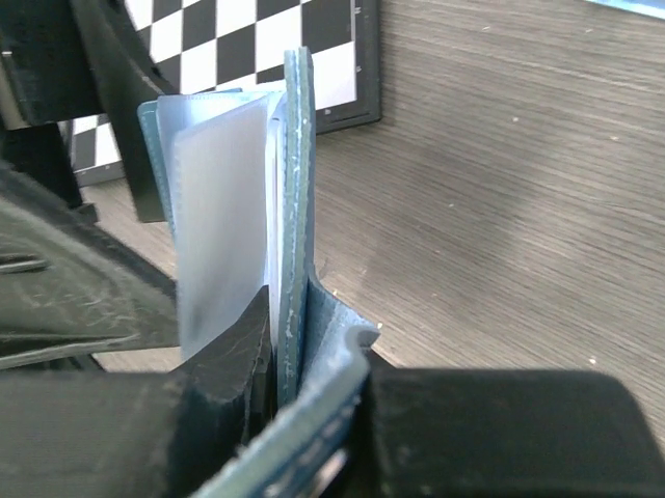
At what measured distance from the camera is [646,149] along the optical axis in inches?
8.18

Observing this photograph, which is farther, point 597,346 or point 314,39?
point 314,39

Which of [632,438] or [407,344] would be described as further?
[407,344]

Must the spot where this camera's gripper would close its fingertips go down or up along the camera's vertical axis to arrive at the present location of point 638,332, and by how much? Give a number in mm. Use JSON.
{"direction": "down", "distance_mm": 19}

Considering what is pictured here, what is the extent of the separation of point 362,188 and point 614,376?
0.516ft

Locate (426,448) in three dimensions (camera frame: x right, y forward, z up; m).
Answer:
(0.006, 0.031, -0.014)

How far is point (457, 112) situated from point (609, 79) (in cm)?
6.9

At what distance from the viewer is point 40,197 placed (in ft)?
0.31

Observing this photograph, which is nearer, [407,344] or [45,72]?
[45,72]

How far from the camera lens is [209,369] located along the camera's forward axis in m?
0.08

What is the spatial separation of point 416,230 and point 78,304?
0.19 m

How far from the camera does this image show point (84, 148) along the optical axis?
0.38 m

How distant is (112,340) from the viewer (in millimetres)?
102

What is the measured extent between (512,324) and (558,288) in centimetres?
2.7

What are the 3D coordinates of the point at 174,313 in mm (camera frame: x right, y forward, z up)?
(-36, 99, -15)

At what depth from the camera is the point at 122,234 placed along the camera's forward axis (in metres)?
0.38

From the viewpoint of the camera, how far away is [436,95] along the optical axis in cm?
25.5

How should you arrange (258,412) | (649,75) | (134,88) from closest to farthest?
(258,412) → (134,88) → (649,75)

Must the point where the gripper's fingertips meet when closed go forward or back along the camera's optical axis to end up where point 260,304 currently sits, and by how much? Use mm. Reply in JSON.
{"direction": "back", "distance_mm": 23}

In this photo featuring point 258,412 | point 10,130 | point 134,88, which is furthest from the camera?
point 134,88

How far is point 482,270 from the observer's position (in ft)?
0.78

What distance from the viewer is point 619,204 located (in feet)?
0.69

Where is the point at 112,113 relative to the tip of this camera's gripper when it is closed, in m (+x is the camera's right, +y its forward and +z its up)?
(-0.080, 0.035, 0.075)

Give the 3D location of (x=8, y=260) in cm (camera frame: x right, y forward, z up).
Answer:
(-7.4, 9.7, -0.3)

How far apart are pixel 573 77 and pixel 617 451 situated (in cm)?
23.6

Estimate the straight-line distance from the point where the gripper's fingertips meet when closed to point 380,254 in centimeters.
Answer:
12.4

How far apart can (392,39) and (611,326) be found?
19.3 centimetres
